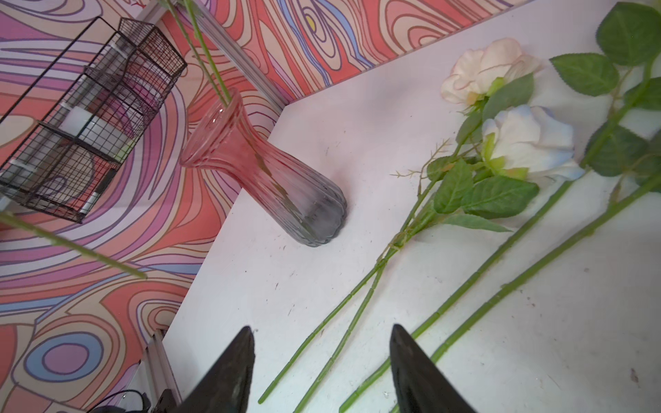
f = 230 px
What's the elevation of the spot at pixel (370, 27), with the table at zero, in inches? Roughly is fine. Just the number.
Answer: 2
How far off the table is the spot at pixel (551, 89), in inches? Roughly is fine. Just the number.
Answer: 0
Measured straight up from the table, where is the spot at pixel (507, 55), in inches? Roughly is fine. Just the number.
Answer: 2
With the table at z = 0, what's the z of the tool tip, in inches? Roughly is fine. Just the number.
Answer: 7
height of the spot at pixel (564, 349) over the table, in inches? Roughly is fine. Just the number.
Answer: 0
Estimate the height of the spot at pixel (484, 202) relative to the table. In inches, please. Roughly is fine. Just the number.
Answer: 1
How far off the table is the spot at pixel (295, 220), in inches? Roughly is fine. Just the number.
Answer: 3
